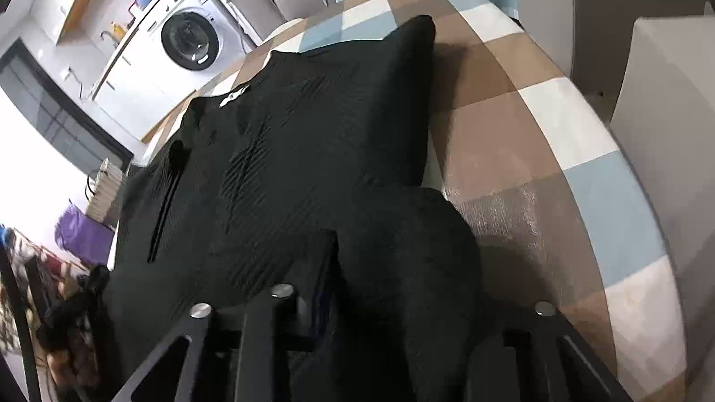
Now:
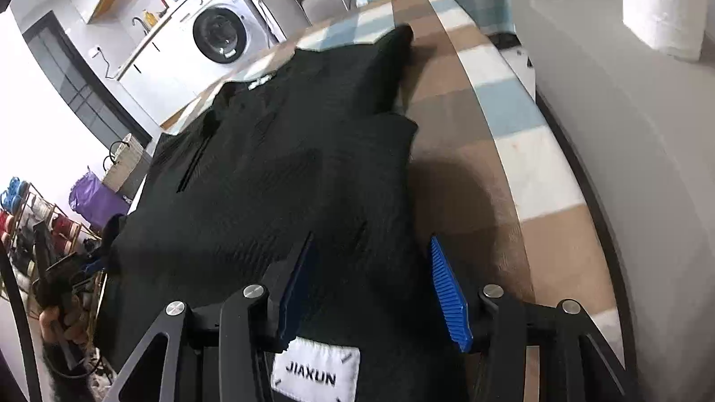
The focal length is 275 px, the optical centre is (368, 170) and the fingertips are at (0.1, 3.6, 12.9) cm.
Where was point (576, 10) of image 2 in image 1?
[679, 31]
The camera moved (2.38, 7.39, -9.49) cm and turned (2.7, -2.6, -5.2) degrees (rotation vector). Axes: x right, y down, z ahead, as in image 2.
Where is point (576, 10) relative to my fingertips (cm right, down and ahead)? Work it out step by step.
In image 1: (679, 31)
Lens distortion: too large to triangulate
Estimated depth ≈ 14.9 cm
Right of the camera ≈ 17.3 cm
Down from the camera ≈ -13.3 cm
Offset = (right, down, depth) - fingertips = (17.3, -13.3, 14.9) - (0.1, 3.6, 12.9) = (17.2, -16.9, 2.0) cm
Is that point where the fingertips would close? no
